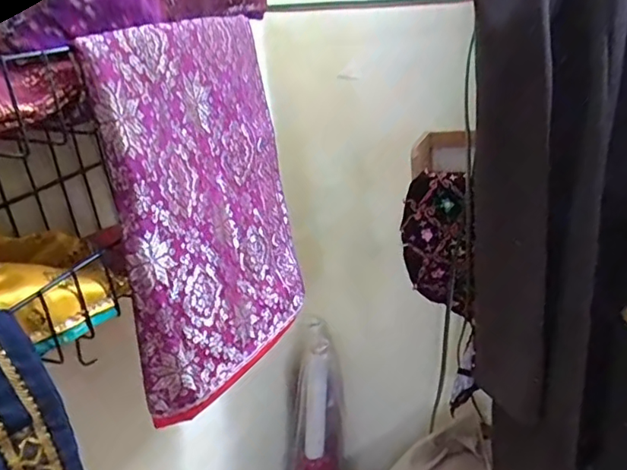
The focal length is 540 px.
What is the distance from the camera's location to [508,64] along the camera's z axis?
23.82 inches

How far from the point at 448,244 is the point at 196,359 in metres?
0.374

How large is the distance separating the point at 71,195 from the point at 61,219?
23 mm

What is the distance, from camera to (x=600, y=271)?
0.617 metres

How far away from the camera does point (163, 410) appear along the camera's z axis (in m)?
0.429

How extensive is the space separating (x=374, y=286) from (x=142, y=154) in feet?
1.768

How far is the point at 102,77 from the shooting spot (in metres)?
0.333

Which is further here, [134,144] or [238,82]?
[238,82]

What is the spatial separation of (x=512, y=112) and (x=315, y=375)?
1.665 ft

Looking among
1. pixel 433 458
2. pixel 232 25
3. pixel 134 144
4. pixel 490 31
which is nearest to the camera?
pixel 134 144

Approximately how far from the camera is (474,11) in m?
0.576

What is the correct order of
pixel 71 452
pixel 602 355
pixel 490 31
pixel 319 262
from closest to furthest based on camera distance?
1. pixel 71 452
2. pixel 490 31
3. pixel 602 355
4. pixel 319 262

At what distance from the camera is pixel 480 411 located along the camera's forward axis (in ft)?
2.744

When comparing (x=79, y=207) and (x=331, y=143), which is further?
(x=331, y=143)

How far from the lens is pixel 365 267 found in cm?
84.2

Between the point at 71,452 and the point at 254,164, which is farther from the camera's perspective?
the point at 254,164

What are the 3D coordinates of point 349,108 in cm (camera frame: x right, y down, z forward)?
(5.1, -18.1, 77.7)

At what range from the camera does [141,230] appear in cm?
37.0

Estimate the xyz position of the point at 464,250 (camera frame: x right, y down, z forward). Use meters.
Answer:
(0.190, 0.019, 0.677)

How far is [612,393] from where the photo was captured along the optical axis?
718 mm

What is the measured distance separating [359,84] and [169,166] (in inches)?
17.00

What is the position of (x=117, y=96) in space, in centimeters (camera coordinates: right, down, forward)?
(-12.5, -8.8, 34.5)

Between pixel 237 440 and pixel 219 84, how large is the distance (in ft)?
1.849
